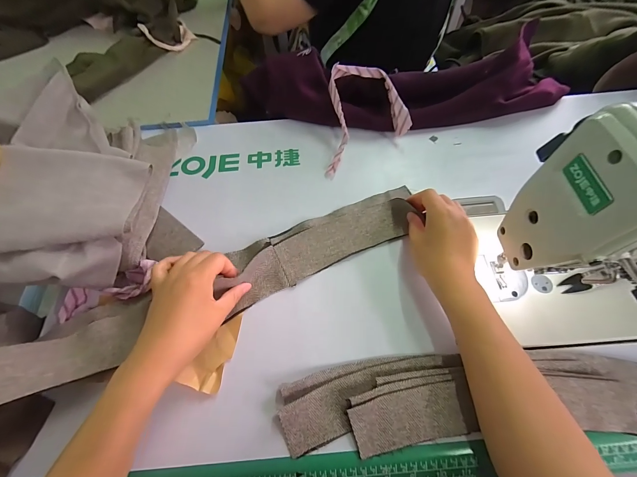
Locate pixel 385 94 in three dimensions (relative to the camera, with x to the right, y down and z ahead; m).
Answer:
(0.110, -0.238, 0.465)

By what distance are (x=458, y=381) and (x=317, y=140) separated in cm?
39.4

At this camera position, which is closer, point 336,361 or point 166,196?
point 336,361

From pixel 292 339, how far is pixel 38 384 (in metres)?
0.254

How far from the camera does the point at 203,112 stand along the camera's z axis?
518 millimetres

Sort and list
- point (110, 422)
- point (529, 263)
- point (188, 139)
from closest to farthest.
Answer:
1. point (110, 422)
2. point (529, 263)
3. point (188, 139)

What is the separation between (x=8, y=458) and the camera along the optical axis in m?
0.278

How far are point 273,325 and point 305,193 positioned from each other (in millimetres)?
205

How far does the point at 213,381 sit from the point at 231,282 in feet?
0.360

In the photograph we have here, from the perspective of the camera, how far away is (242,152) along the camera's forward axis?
47.5 cm

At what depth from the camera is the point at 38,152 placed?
353mm

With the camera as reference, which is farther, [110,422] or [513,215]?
[513,215]

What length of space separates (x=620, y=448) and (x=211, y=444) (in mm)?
406

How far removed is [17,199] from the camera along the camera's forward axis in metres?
0.333

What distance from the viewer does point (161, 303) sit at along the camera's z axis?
280 millimetres

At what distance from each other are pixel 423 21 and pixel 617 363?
75.7cm

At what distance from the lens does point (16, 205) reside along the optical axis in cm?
33.0

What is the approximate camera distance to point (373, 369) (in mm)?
312

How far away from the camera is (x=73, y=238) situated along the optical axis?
0.319 meters

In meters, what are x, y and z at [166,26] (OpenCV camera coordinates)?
(-0.330, -0.460, 0.612)

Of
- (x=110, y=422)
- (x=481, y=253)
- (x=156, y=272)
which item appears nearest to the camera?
(x=110, y=422)

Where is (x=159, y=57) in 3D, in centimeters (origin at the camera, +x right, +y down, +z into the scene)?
(-33.0, -37.5, 58.5)
